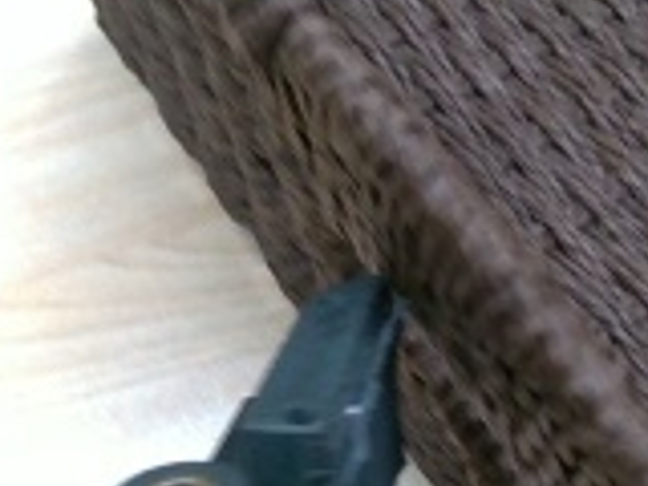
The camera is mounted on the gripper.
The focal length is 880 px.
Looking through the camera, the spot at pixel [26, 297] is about 22.2cm away.
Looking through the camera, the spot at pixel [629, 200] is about 20.8cm away.
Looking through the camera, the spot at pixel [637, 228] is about 20.4cm away.
